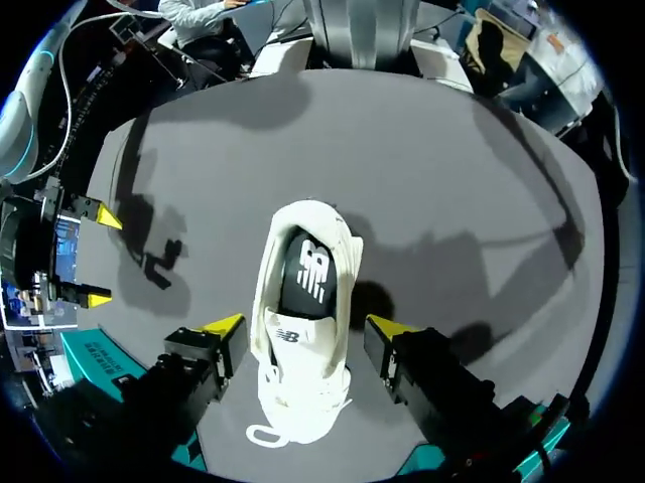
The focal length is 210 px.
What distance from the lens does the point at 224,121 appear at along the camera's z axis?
30.5 centimetres

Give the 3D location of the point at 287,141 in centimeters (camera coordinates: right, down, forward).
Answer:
(-3.9, -14.2, 27.9)

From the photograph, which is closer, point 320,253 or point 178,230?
point 320,253

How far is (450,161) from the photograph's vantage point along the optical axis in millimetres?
240

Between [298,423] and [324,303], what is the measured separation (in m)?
0.141

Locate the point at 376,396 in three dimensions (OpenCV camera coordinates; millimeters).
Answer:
(81, 207, 219)

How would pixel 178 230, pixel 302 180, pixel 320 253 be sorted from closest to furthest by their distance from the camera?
pixel 320 253, pixel 302 180, pixel 178 230

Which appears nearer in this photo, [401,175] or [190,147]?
[401,175]

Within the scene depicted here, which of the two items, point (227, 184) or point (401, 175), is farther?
point (227, 184)

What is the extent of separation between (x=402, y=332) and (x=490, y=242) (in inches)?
9.68

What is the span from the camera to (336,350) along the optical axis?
15.4 centimetres

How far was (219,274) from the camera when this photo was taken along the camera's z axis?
0.886ft

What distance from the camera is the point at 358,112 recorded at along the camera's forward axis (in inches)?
10.58

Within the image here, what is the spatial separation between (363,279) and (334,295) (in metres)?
0.055

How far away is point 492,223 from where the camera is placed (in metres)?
0.222

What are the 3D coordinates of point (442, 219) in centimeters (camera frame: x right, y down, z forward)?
(16.1, -2.7, 23.5)

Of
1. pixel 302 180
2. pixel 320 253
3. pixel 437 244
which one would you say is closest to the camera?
pixel 320 253

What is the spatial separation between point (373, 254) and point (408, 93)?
27.0 centimetres

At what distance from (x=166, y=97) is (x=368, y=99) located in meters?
2.384

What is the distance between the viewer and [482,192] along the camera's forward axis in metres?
0.228

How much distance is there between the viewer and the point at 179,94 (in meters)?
1.396

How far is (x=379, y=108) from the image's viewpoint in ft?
0.868

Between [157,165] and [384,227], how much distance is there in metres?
0.427
